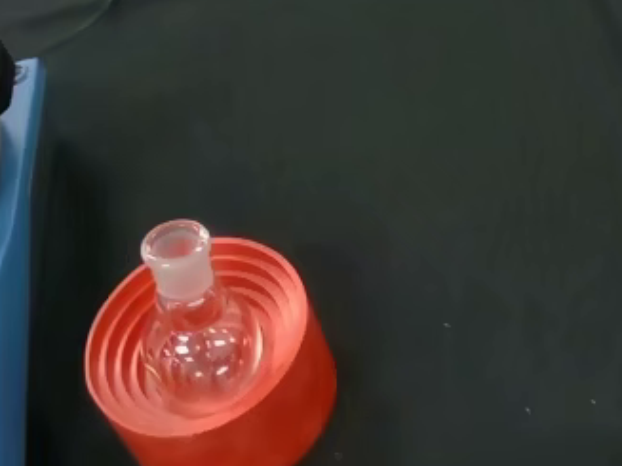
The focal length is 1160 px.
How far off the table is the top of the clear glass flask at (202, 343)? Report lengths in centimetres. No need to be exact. 10
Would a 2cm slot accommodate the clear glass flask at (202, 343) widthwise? No.
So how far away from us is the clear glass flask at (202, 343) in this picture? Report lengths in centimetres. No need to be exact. 47
